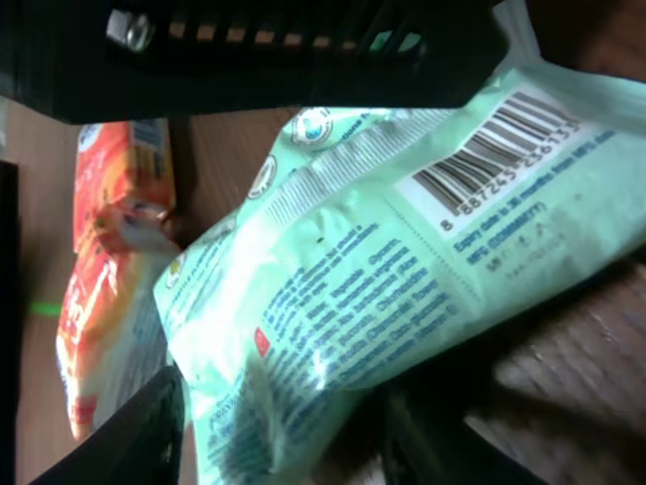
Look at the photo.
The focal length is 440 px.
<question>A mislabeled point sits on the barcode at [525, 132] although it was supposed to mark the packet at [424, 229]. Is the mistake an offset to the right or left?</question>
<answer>Right.</answer>
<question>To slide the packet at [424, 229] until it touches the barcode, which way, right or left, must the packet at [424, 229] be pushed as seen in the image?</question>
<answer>Right.</answer>
